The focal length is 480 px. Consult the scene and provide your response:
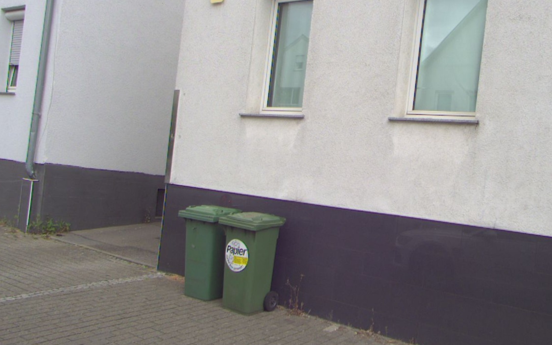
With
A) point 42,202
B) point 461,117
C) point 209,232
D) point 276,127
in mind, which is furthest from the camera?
point 42,202

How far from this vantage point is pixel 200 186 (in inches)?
231

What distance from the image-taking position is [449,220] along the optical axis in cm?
403

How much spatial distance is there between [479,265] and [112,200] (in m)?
6.89

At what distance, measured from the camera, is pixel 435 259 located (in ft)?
13.3

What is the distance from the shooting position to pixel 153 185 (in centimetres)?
968

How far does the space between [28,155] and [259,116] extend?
4.49 m

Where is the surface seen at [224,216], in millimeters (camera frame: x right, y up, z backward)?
(-514, -431, -5036)

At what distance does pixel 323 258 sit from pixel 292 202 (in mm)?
678

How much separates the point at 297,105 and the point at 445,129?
6.02 feet

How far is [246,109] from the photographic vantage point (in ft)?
18.2

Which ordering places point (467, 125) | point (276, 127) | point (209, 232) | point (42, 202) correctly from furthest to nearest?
point (42, 202) > point (276, 127) > point (209, 232) > point (467, 125)

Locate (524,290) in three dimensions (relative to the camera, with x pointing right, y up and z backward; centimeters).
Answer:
(196, -90, -359)

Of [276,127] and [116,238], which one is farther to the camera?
[116,238]

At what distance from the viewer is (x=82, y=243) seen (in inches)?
302

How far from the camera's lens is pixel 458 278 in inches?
155

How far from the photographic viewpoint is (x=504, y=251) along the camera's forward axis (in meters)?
3.70

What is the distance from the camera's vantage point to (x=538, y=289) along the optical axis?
3513 mm

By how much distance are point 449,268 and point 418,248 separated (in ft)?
1.12

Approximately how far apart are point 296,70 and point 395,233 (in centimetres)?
222

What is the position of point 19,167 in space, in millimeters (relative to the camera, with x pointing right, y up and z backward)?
(-4105, 65, -8460)

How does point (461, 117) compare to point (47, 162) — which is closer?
point (461, 117)

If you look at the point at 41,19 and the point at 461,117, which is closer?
the point at 461,117
